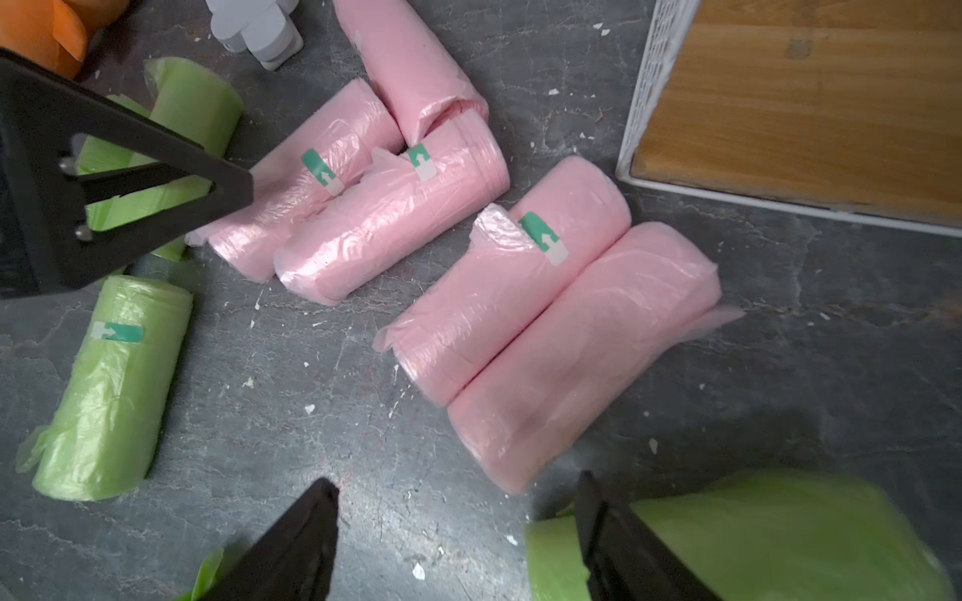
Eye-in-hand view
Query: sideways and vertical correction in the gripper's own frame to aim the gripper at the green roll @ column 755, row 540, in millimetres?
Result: 113 mm to the right and 48 mm down
